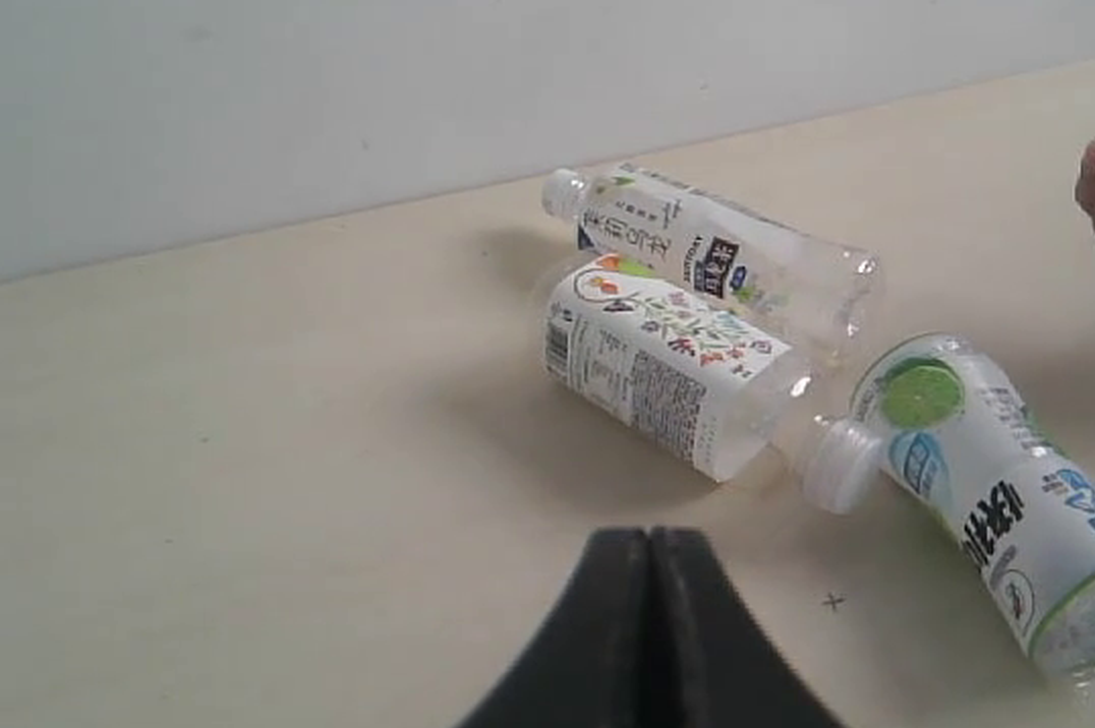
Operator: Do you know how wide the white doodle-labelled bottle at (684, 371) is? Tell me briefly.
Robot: Best guess: 6.8 cm.
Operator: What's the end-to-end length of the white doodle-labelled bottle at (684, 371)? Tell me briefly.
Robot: Approximately 17.3 cm.
